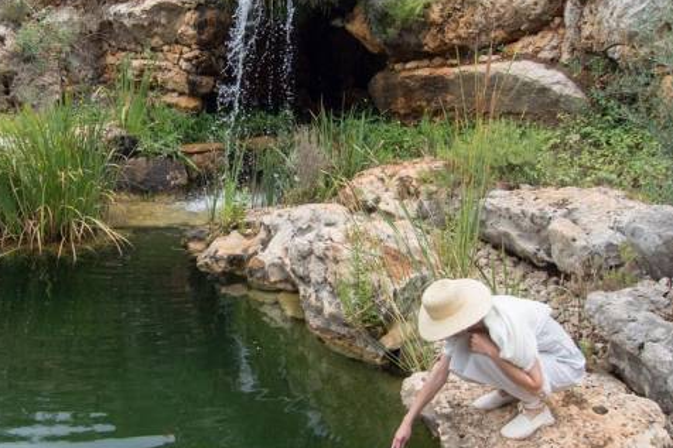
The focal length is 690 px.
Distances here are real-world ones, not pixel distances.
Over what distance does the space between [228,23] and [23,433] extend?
7.43m

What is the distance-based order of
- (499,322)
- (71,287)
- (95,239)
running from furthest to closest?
1. (95,239)
2. (71,287)
3. (499,322)

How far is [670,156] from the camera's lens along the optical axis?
15.2ft

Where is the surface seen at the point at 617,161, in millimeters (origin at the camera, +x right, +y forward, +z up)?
(2276, 5543, 504)

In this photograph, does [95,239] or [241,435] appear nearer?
[241,435]

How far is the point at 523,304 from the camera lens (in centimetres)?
280

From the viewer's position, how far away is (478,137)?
174 inches

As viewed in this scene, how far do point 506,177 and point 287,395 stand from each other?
2.77 meters

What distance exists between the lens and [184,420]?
11.3 feet

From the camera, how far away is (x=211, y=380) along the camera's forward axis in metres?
3.87

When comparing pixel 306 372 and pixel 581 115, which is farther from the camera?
pixel 581 115

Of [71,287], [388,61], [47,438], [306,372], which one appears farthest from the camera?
[388,61]

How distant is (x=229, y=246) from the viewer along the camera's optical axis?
5850mm

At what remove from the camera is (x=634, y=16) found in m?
6.34

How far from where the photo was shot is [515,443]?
2.80 metres

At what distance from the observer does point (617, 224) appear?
398 cm

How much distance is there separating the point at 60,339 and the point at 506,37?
18.7ft

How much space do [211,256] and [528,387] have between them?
11.9 feet

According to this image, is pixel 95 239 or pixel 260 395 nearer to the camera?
pixel 260 395

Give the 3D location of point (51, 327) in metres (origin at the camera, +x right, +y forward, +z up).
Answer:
(-1.83, 4.54, -0.66)

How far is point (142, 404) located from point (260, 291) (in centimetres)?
190

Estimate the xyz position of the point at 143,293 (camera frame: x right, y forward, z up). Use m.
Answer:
(-1.42, 5.18, -0.51)

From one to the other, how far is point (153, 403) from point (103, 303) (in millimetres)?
1575
